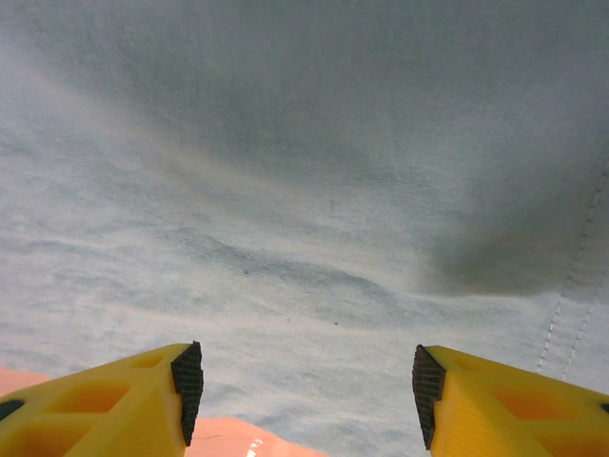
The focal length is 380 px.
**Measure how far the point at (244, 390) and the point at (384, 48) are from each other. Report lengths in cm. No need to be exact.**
16

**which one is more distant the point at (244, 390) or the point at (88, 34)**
point at (244, 390)

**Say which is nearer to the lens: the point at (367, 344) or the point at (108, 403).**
point at (108, 403)

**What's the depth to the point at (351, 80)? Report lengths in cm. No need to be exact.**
7

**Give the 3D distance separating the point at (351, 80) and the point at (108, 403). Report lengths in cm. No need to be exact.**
8

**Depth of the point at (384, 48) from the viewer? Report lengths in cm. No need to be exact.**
7

